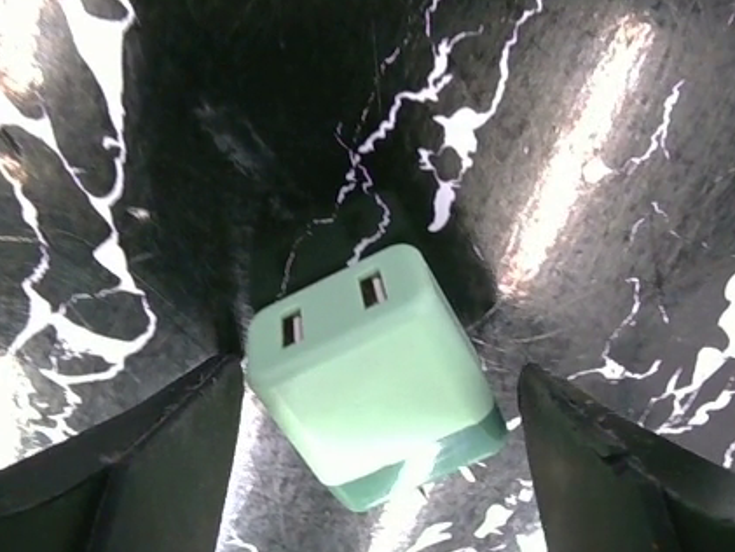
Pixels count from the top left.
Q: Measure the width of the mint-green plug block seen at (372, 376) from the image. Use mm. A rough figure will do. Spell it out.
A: forty millimetres
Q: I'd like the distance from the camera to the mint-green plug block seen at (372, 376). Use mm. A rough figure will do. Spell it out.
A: one hundred twenty-eight millimetres
